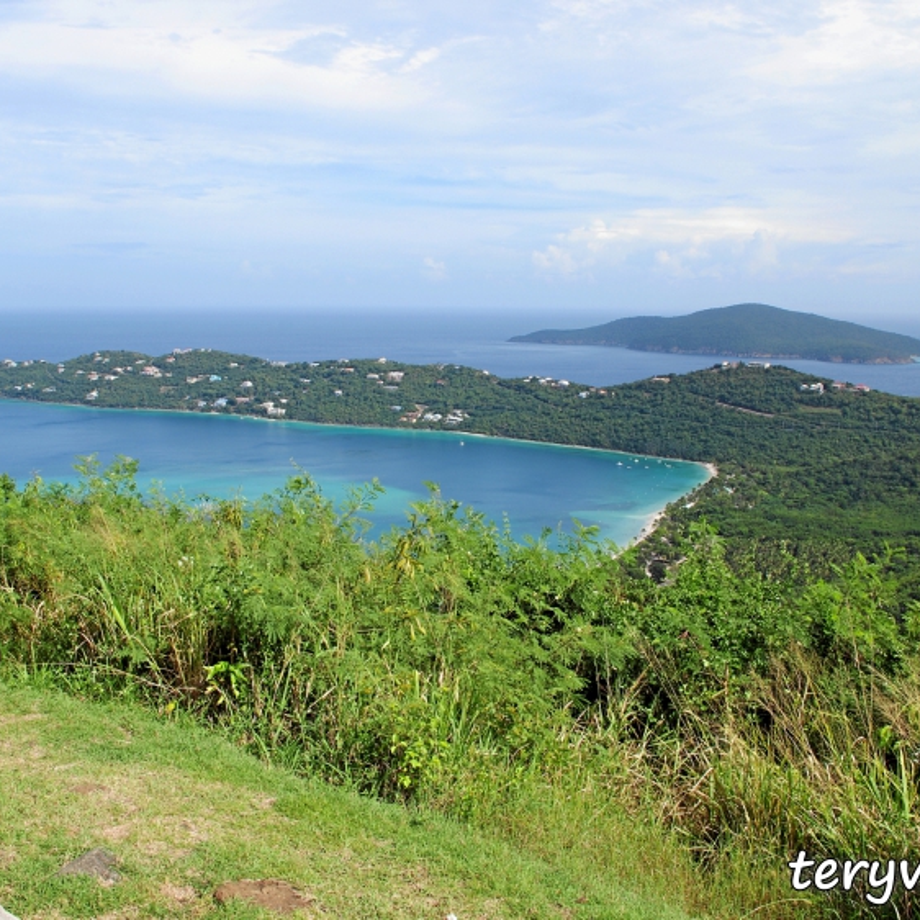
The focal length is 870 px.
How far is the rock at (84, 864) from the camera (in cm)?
221.5
